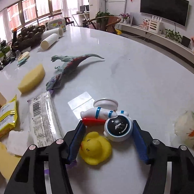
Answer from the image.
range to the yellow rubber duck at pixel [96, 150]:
91 mm.
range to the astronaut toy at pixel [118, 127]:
98 mm.
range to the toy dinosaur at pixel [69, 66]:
187 mm.
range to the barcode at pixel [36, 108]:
139 mm.
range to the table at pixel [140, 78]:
180 mm.
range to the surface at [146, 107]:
138 mm.
